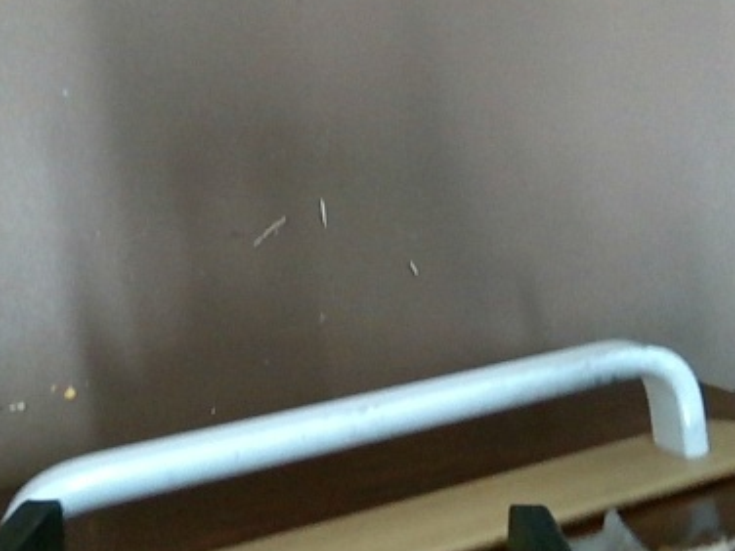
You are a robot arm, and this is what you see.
Operator: Estimate how far the surface at (219,8) lies from the white handle located at (368,415) in the physical scene.
Robot: 18.7 centimetres
Operator: distance camera the white handle located at (368,415)
Robot: 19.0 centimetres
Operator: Say the depth of the surface at (47,159).
Robot: 28.1 centimetres
Operator: What's the depth of the surface at (104,270) in this frame?
Robot: 29.1 centimetres
Operator: Work out how far the surface at (331,176) is from the camera's viewpoint.
Robot: 31.7 centimetres
Operator: Is the surface at (659,264) more remote from the camera than the surface at (219,8)?
Robot: Yes
Operator: What depth does the camera see the surface at (634,184) at?
Robot: 36.6 centimetres
Operator: the depth at the surface at (585,524)?
Robot: 18.4 centimetres
